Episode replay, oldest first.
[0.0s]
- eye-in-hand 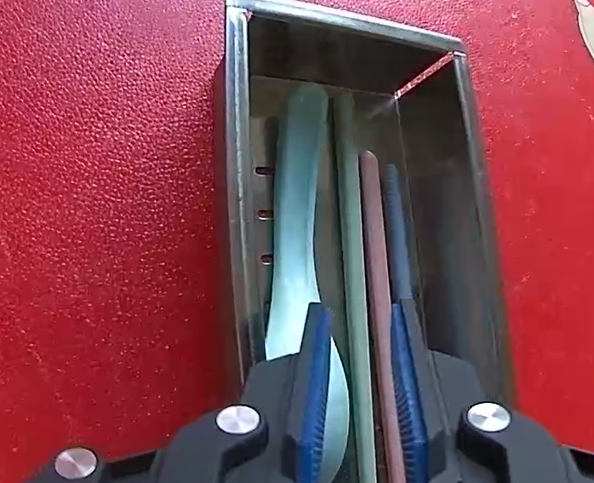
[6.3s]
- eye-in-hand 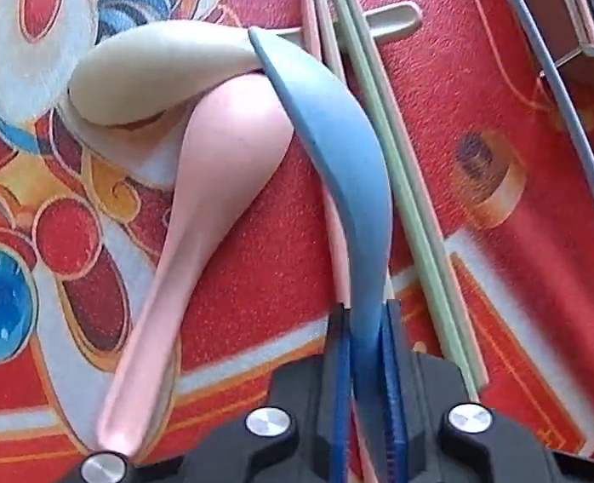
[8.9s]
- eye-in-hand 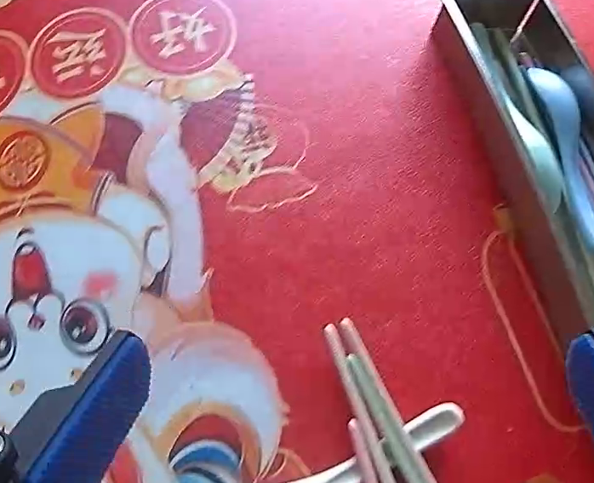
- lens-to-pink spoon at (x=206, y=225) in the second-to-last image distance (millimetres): 175
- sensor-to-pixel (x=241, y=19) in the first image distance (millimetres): 152
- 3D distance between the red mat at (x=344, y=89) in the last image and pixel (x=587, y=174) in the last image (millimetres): 175
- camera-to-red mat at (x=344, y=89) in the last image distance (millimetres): 325
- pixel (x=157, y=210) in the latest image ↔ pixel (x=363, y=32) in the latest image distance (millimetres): 190
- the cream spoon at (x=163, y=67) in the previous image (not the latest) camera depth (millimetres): 178
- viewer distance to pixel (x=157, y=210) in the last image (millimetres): 280
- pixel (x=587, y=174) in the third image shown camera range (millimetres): 313
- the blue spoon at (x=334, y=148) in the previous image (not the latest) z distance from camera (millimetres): 99
